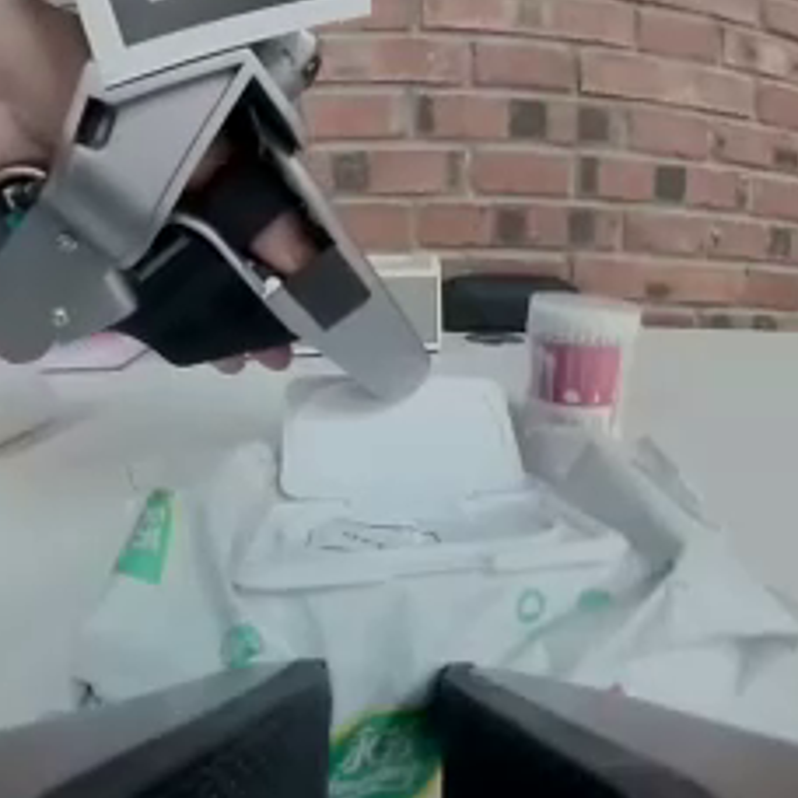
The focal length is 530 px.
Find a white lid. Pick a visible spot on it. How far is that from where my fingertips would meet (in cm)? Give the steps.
Where the fingertips would meet: at (355, 659), depth ≈ 10.7 cm
White lid: at (393, 449), depth ≈ 16.6 cm
Forward = object depth - fingertip depth = 16.6 - 10.7 = 5.9 cm
Right of the fingertips ≈ 0.9 cm
Down from the fingertips ≈ -4.1 cm
Distance = √(forward² + right² + down²) = √(5.9² + 0.9² + (-4.1)²) = 7.2 cm
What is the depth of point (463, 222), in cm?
55.5
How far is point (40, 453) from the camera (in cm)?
27.0
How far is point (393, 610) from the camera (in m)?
0.121
